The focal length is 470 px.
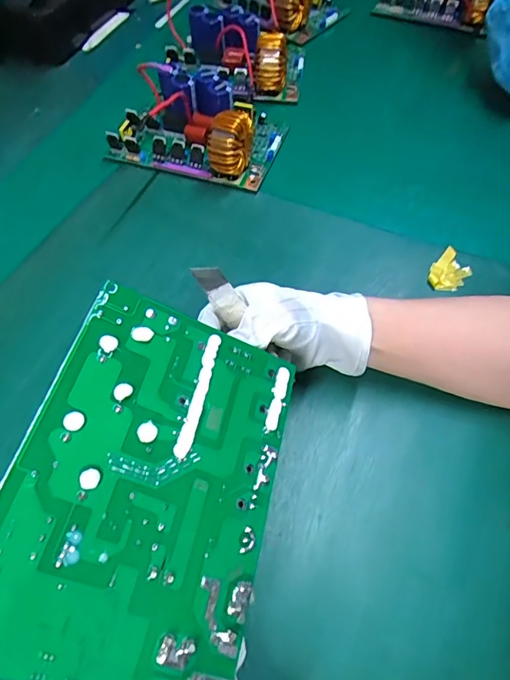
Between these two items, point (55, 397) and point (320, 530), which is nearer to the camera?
point (55, 397)

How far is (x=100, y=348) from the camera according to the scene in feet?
0.879

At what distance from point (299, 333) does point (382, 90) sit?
0.702 metres

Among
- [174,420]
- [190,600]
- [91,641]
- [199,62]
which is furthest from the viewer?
[199,62]

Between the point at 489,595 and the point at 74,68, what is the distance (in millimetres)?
795

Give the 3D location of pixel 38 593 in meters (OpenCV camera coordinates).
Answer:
(-0.097, 0.114, 0.210)

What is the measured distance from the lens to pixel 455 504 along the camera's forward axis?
13.97 inches

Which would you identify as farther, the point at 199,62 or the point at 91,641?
the point at 199,62

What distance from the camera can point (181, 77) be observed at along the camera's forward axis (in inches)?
21.72

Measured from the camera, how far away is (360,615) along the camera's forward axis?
32.5 cm

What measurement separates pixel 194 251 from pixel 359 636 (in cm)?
37.1

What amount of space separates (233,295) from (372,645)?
0.257m

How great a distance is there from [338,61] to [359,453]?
2.358ft

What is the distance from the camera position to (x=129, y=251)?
0.492 metres

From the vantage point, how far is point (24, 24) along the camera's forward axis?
599 mm

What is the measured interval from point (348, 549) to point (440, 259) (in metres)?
0.292

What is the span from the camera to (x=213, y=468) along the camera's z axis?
0.881 feet

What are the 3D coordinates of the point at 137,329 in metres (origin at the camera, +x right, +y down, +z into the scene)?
(-0.070, -0.006, 0.280)

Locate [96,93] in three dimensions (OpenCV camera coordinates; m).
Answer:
(-0.219, -0.342, 0.645)

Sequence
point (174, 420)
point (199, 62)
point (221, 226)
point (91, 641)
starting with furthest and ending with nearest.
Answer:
point (199, 62) → point (221, 226) → point (174, 420) → point (91, 641)

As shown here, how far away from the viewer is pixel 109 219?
512mm

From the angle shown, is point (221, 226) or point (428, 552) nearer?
point (428, 552)

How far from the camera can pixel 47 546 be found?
0.219 m
